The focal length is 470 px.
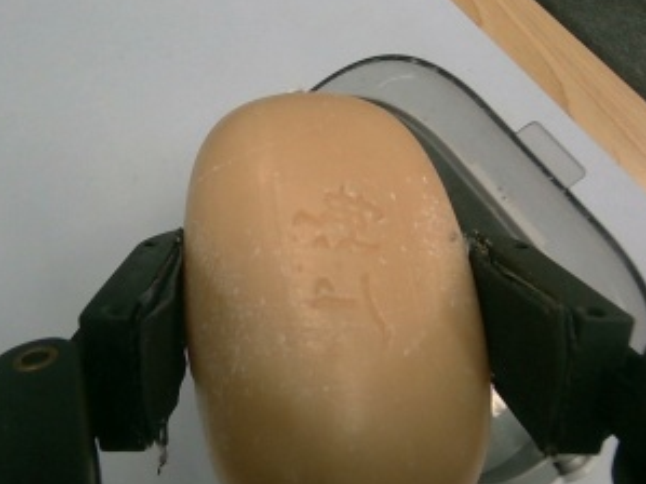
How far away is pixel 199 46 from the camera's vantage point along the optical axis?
212 millimetres

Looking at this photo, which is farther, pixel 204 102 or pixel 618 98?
pixel 618 98

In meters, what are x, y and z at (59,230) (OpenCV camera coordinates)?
(-0.101, -0.005, 0.173)

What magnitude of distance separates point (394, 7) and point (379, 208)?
18.9 centimetres

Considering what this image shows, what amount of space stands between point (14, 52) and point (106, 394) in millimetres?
205

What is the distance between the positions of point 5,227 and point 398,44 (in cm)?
18.8

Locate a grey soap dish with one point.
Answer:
(523,184)

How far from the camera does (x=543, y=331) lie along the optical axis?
2.88 inches

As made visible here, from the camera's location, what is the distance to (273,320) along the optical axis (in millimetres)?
72

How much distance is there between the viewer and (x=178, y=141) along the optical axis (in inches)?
7.59

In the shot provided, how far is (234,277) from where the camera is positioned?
0.076 m

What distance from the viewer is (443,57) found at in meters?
0.224

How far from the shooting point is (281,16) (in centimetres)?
22.4

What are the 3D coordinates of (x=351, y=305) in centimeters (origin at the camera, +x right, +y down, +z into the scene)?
(0.4, 1.0, 7.3)

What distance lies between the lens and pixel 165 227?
0.583 feet

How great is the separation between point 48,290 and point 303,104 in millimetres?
128

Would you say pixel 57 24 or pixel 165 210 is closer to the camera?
pixel 165 210

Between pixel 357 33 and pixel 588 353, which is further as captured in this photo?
pixel 357 33
